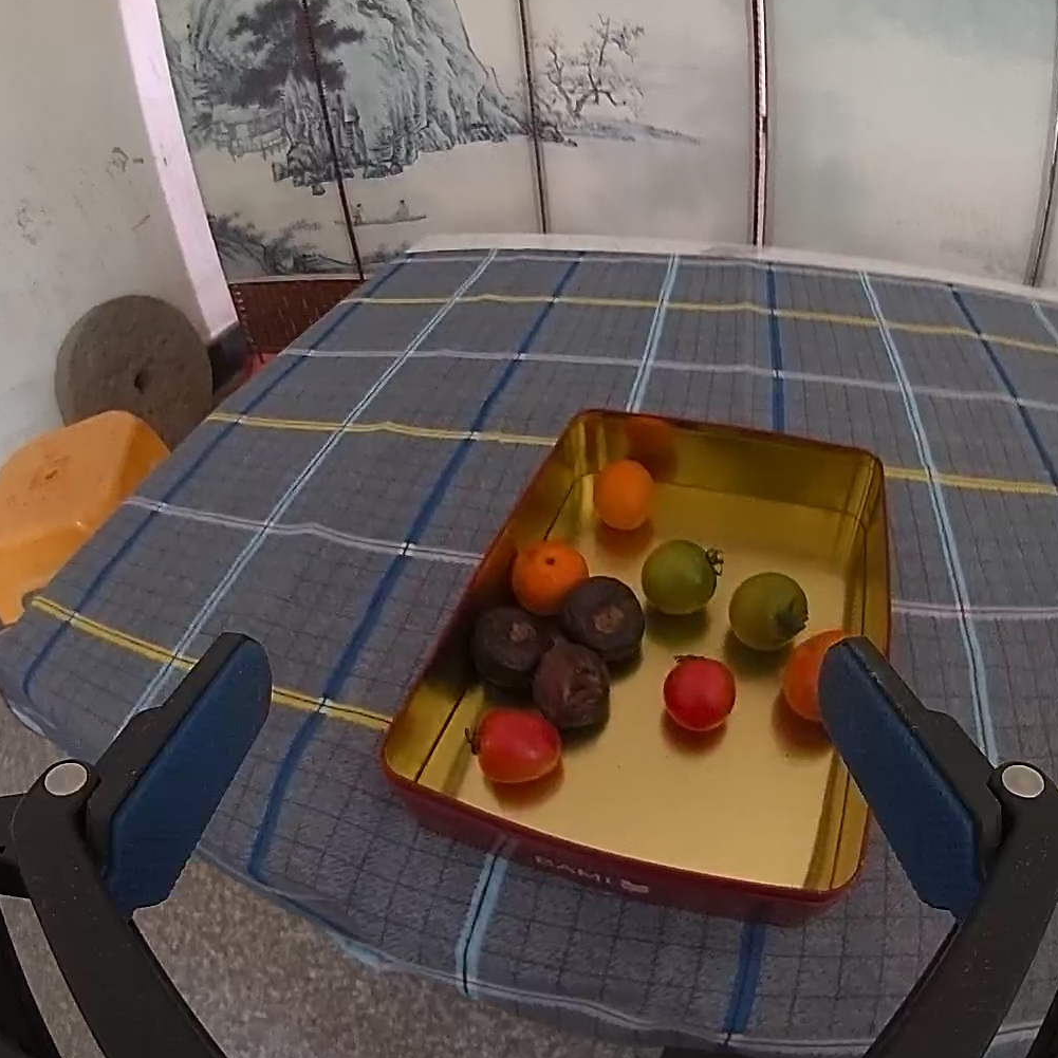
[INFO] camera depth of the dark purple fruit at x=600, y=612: 11.2 inches
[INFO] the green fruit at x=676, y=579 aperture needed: 1.4 inches
